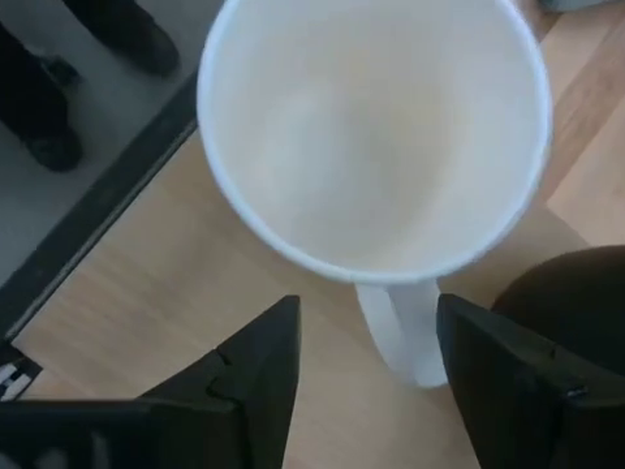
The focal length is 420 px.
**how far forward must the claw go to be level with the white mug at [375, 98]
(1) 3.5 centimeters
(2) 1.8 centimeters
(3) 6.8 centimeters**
1

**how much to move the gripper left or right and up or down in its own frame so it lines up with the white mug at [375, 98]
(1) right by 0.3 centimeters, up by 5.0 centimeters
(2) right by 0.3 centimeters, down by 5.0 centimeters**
1

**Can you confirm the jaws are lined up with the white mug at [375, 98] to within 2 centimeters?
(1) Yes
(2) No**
2

